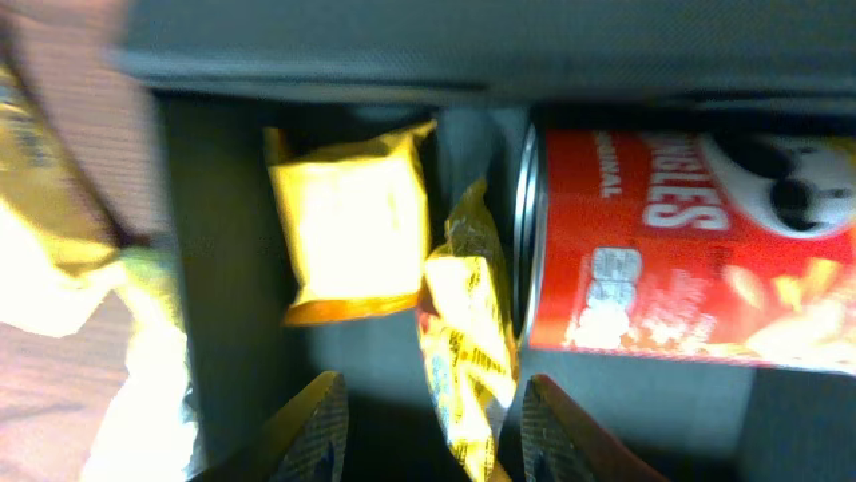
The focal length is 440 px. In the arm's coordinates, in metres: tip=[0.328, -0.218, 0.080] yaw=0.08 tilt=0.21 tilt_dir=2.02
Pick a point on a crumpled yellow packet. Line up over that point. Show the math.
Crumpled yellow packet: pixel (468, 323)
Where the gripper would land: (439, 305)
Gap right in the image ≈ 0.010 m
Gap up in the image ≈ -0.005 m
Image right, in the arm's axes = (cos(yaw), sin(yaw)) = (cos(0.08), sin(0.08)) = (0.997, 0.080)
Image up, in the arm's axes = (-sin(yaw), cos(yaw)) = (-0.080, 0.997)
Move = gap right × image right + gap up × image up = 0.010 × (0.997, 0.080) + (-0.005) × (-0.080, 0.997) = (0.010, -0.004) m
Target = tip + move = (0.328, -0.218) + (0.010, -0.004) = (0.338, -0.222) m
Length of the move = √(0.010² + (-0.004)²) = 0.011 m
Lined up already (within 0.02 m)? 0.011 < 0.02, so yes
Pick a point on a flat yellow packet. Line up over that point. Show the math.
Flat yellow packet: pixel (352, 222)
Where the gripper would land: (439, 305)
Gap right in the image ≈ -0.030 m
Gap up in the image ≈ 0.025 m
Image right, in the arm's axes = (cos(yaw), sin(yaw)) = (cos(0.08), sin(0.08)) = (0.997, 0.080)
Image up, in the arm's axes = (-sin(yaw), cos(yaw)) = (-0.080, 0.997)
Move = gap right × image right + gap up × image up = -0.030 × (0.997, 0.080) + 0.025 × (-0.080, 0.997) = (-0.032, 0.023) m
Target = tip + move = (0.328, -0.218) + (-0.032, 0.023) = (0.296, -0.195) m
Length of the move = √((-0.032)² + 0.023²) = 0.039 m
Lined up already (within 0.02 m)? 0.039 ≥ 0.02, so no
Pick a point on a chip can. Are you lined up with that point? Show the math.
Chip can: pixel (669, 255)
Where the gripper would land: (439, 305)
Gap right in the image ≈ 0.054 m
Gap up in the image ≈ 0.029 m
Image right, in the arm's axes = (cos(yaw), sin(yaw)) = (cos(0.08), sin(0.08)) = (0.997, 0.080)
Image up, in the arm's axes = (-sin(yaw), cos(yaw)) = (-0.080, 0.997)
Move = gap right × image right + gap up × image up = 0.054 × (0.997, 0.080) + 0.029 × (-0.080, 0.997) = (0.052, 0.033) m
Target = tip + move = (0.328, -0.218) + (0.052, 0.033) = (0.380, -0.185) m
Length of the move = √(0.052² + 0.033²) = 0.062 m
Lined up (within 0.02 m)? 0.062 ≥ 0.02, so no
